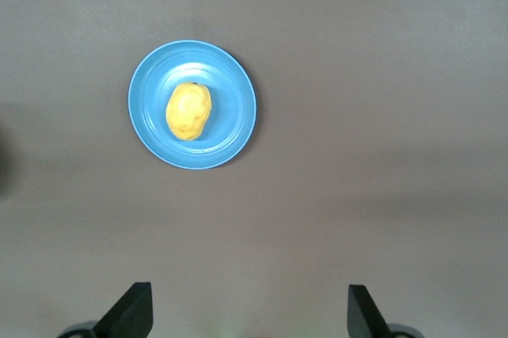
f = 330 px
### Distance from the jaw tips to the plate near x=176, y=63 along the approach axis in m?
0.382m

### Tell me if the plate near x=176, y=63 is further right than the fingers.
no

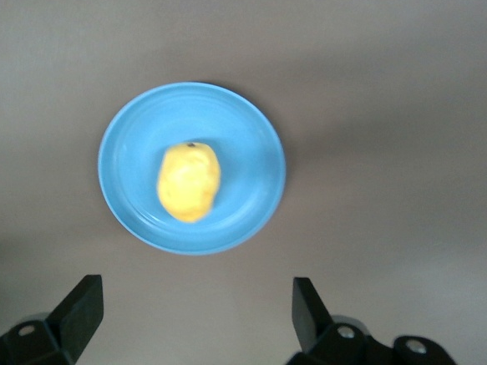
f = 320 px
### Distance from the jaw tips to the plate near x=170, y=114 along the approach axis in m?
0.196m

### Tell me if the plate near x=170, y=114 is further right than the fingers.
no

